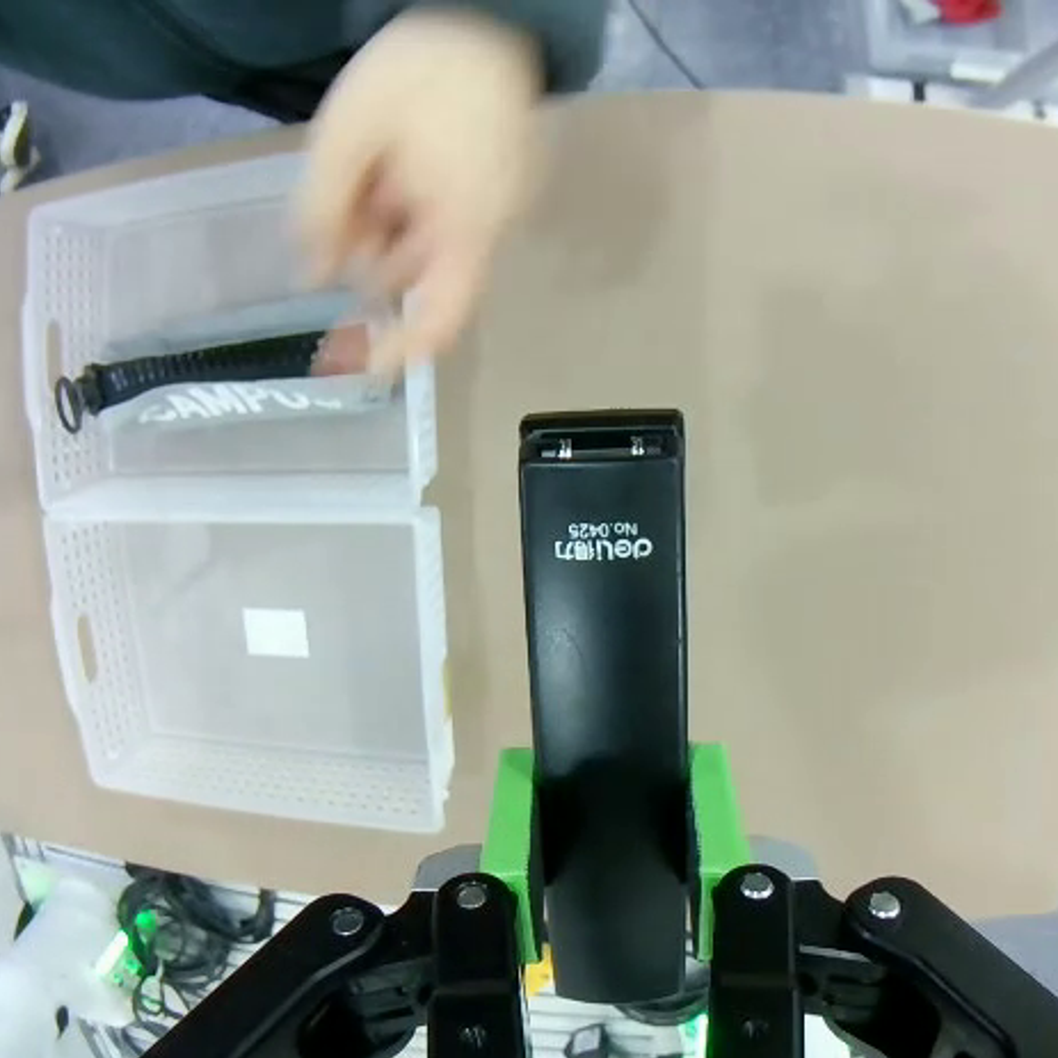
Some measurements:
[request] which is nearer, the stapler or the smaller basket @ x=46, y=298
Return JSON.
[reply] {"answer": "stapler"}
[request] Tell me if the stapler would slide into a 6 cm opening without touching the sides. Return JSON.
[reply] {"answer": true}
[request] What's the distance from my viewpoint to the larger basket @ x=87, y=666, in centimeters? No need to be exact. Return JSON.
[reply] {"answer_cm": 55}
